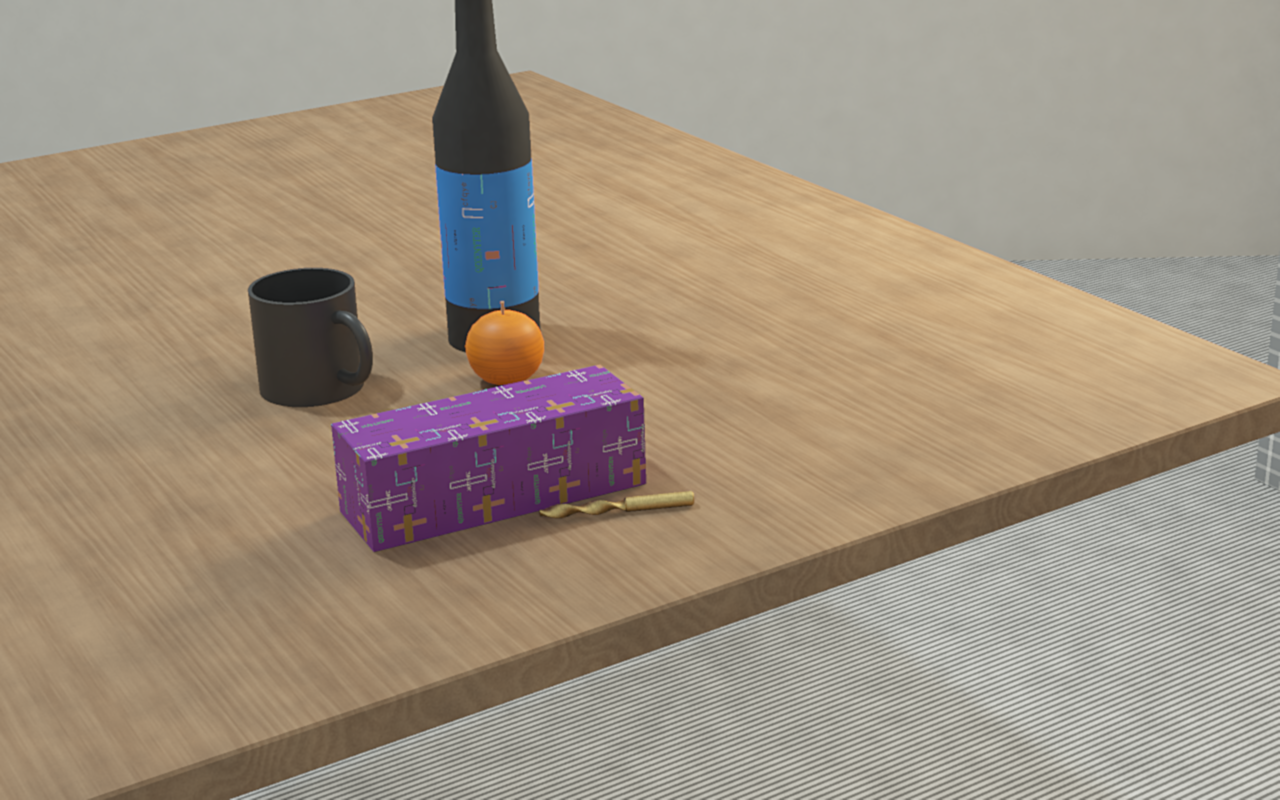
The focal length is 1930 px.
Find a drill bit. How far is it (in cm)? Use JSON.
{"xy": [622, 505], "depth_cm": 128.1}
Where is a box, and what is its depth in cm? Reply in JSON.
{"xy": [488, 456], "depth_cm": 125.7}
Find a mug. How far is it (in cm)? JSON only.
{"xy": [308, 337], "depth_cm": 143.9}
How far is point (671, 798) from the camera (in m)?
2.590
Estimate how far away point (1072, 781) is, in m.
2.600
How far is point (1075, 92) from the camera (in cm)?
432.7
